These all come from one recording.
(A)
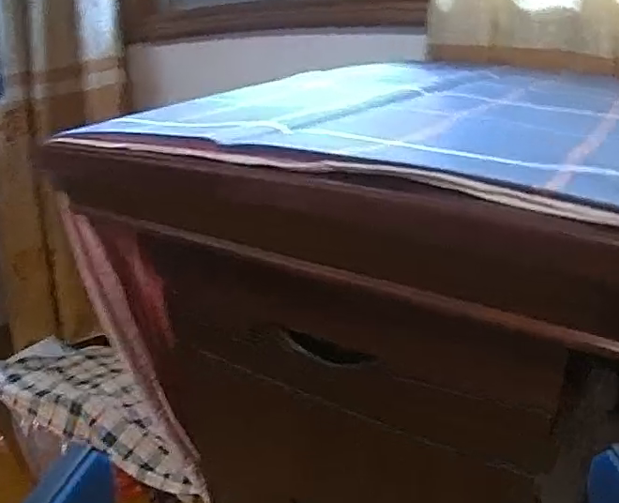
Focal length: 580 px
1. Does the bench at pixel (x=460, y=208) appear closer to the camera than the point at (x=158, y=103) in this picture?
yes
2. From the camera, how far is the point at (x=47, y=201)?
The point at (x=47, y=201) appears at a camera distance of 127.8 cm.
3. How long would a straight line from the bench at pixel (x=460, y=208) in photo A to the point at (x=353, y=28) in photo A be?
The straight-line distance between the bench at pixel (x=460, y=208) in photo A and the point at (x=353, y=28) in photo A is 77.2 cm.
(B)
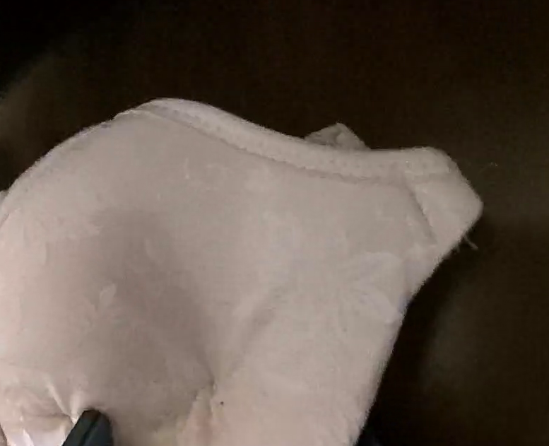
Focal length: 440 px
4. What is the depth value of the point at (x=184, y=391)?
Measured from the camera, the point at (x=184, y=391) is 10.1 cm away.
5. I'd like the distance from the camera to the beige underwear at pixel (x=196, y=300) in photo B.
The beige underwear at pixel (x=196, y=300) in photo B lies at roughly 10.2 cm from the camera.
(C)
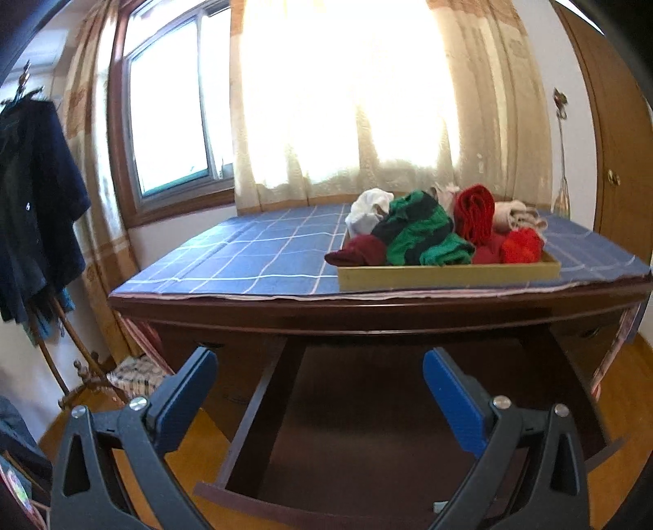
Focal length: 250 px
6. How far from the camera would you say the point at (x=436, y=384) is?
The z-distance from the camera to the point at (x=436, y=384) is 9.5 cm.
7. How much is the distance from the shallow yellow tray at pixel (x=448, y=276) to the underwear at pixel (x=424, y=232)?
The vector from the shallow yellow tray at pixel (x=448, y=276) to the underwear at pixel (x=424, y=232) has a length of 6.6 cm.
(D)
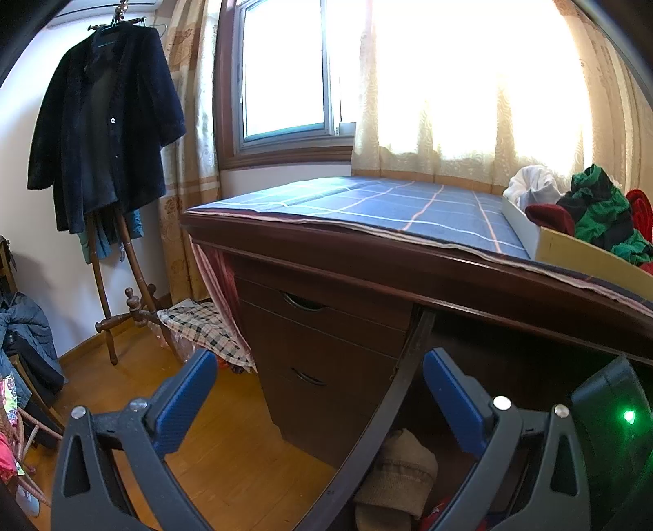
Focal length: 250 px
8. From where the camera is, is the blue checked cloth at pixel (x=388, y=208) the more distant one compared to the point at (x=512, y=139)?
no
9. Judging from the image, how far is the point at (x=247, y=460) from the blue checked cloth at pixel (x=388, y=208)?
The estimated distance from the blue checked cloth at pixel (x=388, y=208) to the point at (x=247, y=460) is 81.6 cm.
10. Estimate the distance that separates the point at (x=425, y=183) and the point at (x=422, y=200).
From the point at (x=425, y=183) to the point at (x=422, y=200) it is 32.0 cm.
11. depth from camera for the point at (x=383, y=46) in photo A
Seen from the camera, the point at (x=383, y=46) in photo A lies at a depth of 86.7 cm.
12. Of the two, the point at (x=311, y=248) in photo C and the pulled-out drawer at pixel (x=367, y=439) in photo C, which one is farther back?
Of the point at (x=311, y=248) in photo C and the pulled-out drawer at pixel (x=367, y=439) in photo C, the one farther from the camera is the point at (x=311, y=248) in photo C.
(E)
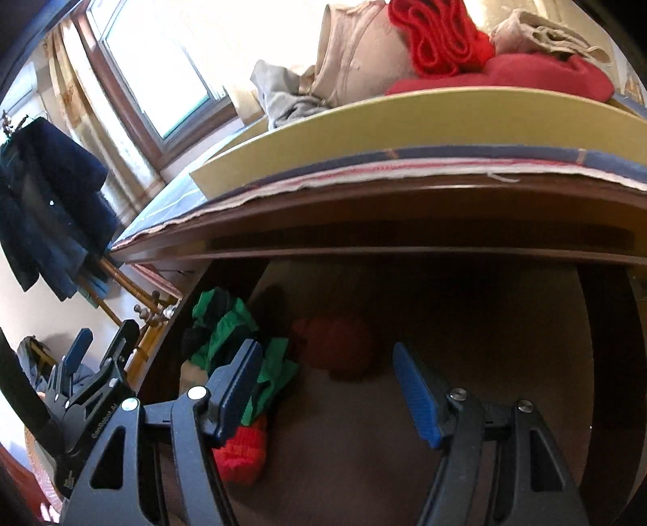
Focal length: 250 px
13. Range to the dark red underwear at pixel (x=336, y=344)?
In camera coordinates, the dark red underwear at pixel (x=336, y=344) has a depth of 20.2 cm.
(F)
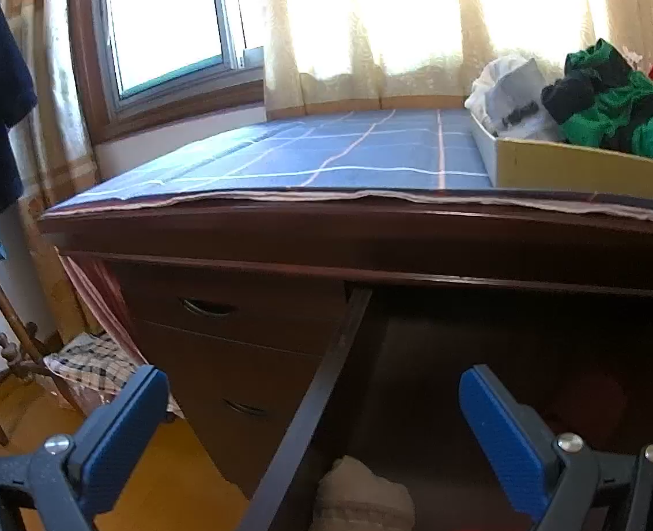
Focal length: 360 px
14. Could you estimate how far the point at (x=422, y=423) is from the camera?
Relative to the camera, the point at (x=422, y=423) sits at a depth of 22.9 cm.
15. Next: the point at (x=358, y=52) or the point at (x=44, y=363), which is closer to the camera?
Between the point at (x=358, y=52) and the point at (x=44, y=363), the one that comes first in depth is the point at (x=358, y=52).
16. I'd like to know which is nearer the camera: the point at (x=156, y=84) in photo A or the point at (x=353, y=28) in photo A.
Of the point at (x=156, y=84) in photo A and the point at (x=353, y=28) in photo A, the camera is closer to the point at (x=353, y=28) in photo A.
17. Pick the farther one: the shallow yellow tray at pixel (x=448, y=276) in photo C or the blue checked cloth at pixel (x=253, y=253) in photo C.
Ranking the shallow yellow tray at pixel (x=448, y=276) in photo C and the blue checked cloth at pixel (x=253, y=253) in photo C by depth, the farther comes out as the blue checked cloth.
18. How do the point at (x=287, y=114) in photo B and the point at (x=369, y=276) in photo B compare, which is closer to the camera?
Weighing the point at (x=287, y=114) in photo B against the point at (x=369, y=276) in photo B for camera distance, the nearer is the point at (x=369, y=276) in photo B.
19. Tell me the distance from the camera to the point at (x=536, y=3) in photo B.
From the lens, the point at (x=536, y=3) in photo B is about 9.6 cm away.
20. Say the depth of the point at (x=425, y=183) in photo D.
The depth of the point at (x=425, y=183) in photo D is 61.1 cm.
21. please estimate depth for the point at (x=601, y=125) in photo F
The point at (x=601, y=125) in photo F appears at a camera distance of 17.1 cm.
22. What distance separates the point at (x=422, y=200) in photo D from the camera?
The point at (x=422, y=200) in photo D sits 35.6 cm from the camera.
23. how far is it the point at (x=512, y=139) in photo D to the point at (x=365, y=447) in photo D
Measured point to point, the point at (x=512, y=139) in photo D and the point at (x=365, y=447) in photo D are 76.5 cm apart.
